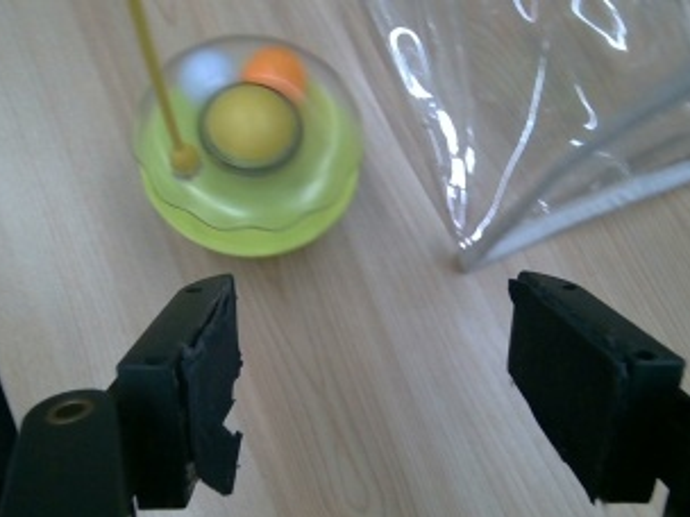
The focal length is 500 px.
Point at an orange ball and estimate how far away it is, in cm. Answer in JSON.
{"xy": [273, 69], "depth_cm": 18.4}
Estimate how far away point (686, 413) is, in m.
0.066
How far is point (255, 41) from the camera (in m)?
0.187
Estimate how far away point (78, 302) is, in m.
0.213
